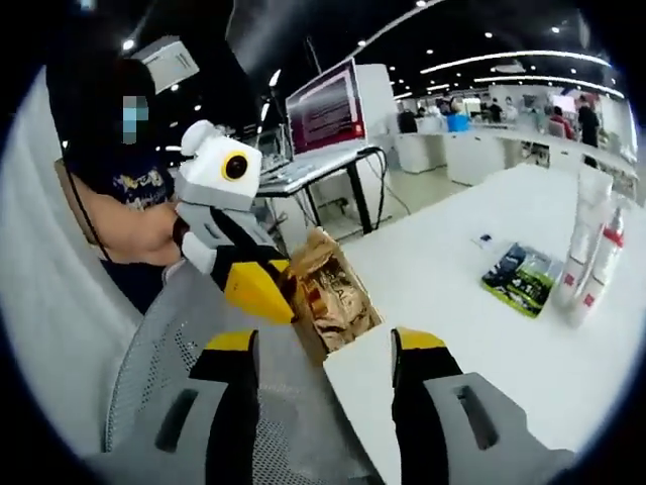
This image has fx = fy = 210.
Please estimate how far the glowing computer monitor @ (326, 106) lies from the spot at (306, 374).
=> The vector from the glowing computer monitor @ (326, 106) to the spot at (306, 374) has a length of 0.60 meters.
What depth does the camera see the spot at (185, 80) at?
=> The spot at (185, 80) lies at roughly 2.06 meters from the camera.
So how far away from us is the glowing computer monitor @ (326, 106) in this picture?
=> The image puts the glowing computer monitor @ (326, 106) at a depth of 0.51 meters.
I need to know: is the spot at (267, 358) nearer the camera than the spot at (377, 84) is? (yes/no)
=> yes
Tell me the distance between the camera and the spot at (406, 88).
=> From where the picture was taken, the spot at (406, 88) is about 4.10 meters away.
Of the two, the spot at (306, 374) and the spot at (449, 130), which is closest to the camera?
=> Depth-wise, of the spot at (306, 374) and the spot at (449, 130), the nearer is the spot at (306, 374).
